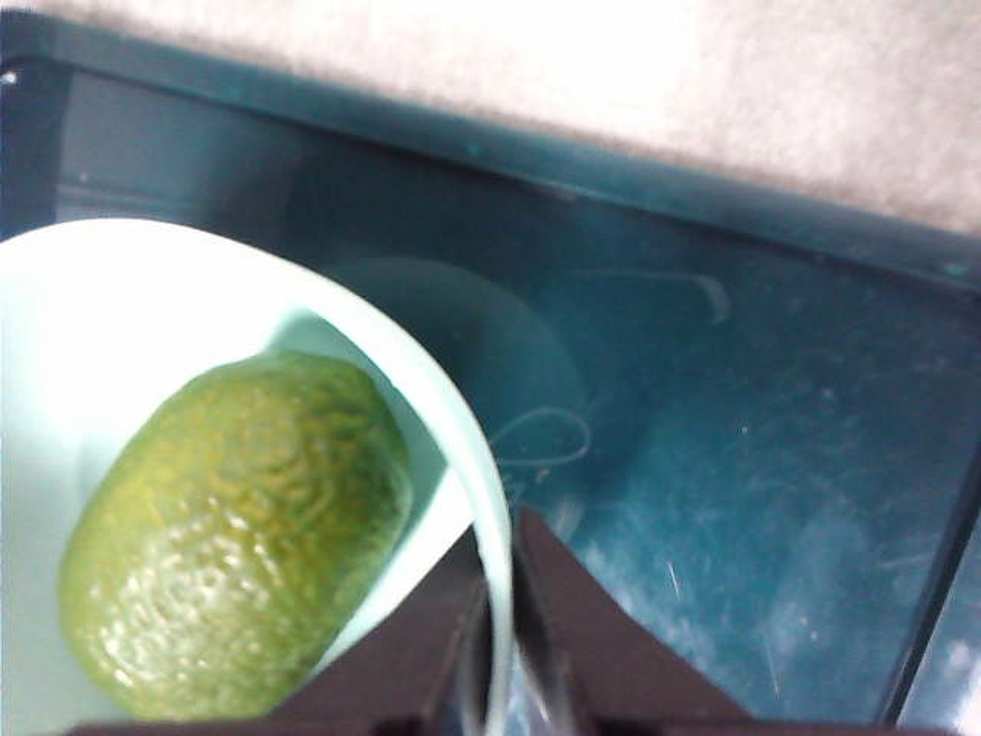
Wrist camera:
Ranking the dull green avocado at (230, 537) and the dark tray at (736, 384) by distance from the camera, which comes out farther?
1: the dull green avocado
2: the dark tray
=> 2
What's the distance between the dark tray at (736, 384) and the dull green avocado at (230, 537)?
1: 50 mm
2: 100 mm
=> 2
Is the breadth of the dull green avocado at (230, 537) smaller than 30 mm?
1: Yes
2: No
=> 2
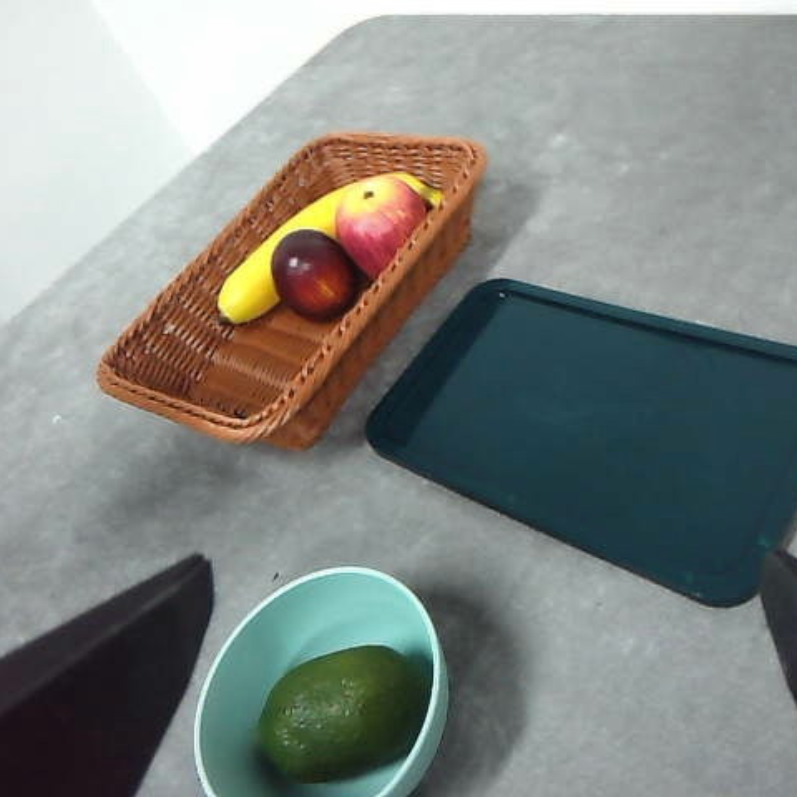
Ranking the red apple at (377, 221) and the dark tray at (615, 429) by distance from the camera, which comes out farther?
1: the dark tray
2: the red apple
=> 2
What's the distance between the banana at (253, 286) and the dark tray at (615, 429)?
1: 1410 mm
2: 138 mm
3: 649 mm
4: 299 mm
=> 4
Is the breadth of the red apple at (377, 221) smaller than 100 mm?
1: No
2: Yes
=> 2
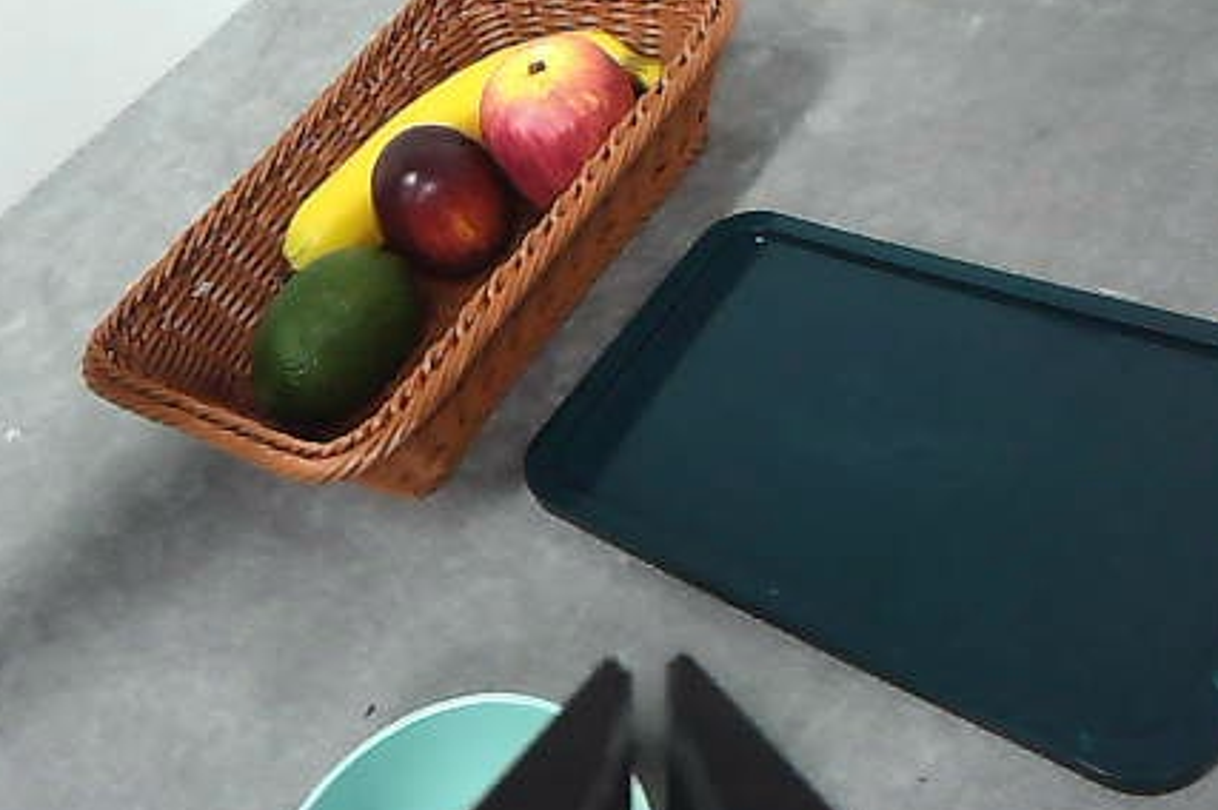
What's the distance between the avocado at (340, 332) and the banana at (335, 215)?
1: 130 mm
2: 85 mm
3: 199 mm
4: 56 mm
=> 2
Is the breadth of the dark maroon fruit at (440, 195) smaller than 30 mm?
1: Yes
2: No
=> 2
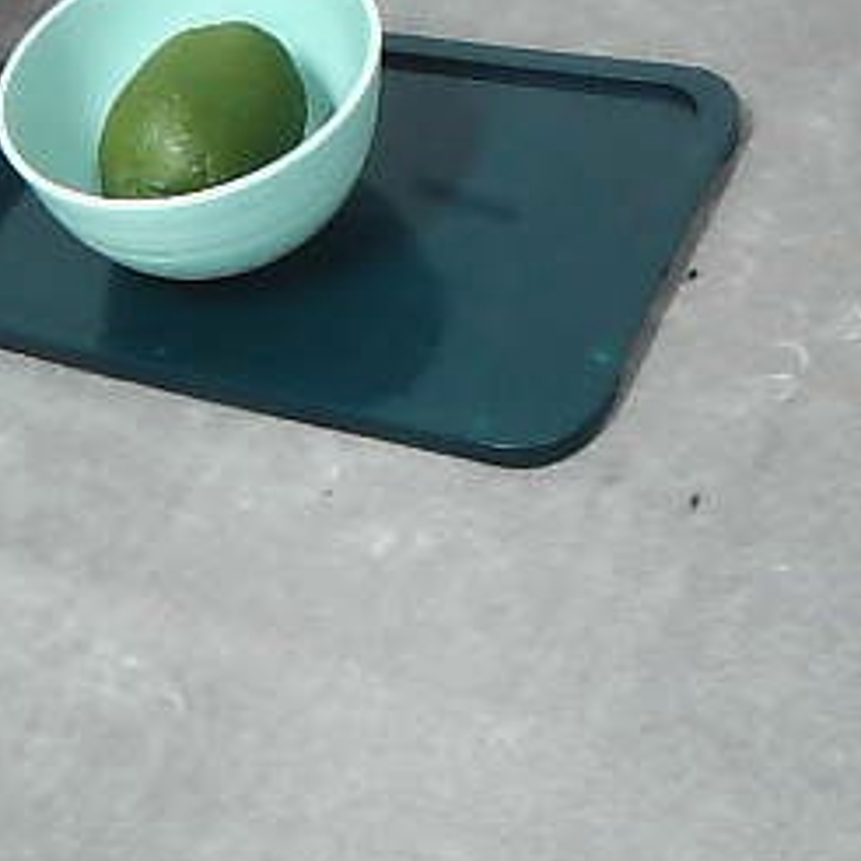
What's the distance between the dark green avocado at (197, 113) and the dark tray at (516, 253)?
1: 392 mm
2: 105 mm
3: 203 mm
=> 2
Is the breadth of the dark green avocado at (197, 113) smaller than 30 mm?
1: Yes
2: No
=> 2
